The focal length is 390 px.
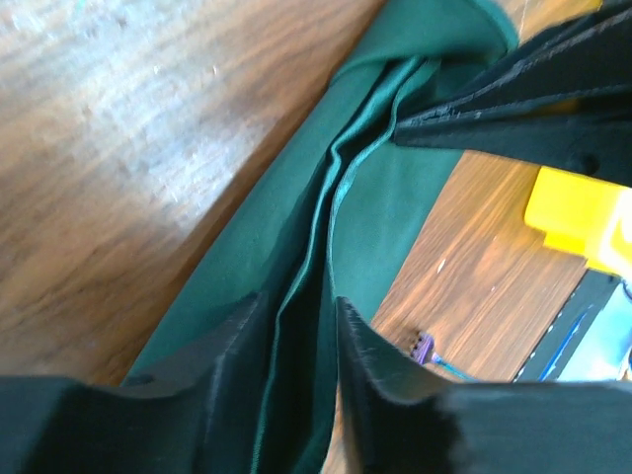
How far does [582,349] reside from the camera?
544 millimetres

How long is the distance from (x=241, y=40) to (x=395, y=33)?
0.063 m

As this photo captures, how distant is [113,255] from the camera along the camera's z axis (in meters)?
0.121

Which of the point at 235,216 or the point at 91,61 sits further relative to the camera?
the point at 235,216

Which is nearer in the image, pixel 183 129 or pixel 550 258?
pixel 183 129

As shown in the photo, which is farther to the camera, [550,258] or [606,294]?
[606,294]

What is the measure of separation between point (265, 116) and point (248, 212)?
36 mm

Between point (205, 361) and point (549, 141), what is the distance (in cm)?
12.2

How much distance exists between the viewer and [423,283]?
0.793 feet

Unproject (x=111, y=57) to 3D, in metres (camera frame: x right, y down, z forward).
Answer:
(-0.060, -0.051, 0.107)

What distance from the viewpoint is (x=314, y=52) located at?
0.148 meters

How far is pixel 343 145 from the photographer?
0.159 m

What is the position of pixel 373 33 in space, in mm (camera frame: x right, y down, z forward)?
(21, -84, 154)

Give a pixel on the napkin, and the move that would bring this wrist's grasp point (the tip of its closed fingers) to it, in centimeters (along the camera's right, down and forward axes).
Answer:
(384, 197), offset (3.7, -4.4, 3.0)

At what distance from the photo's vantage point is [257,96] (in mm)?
138

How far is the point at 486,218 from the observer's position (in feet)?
0.891

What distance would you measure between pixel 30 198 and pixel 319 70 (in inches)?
4.24

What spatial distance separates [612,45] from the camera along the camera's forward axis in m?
0.101
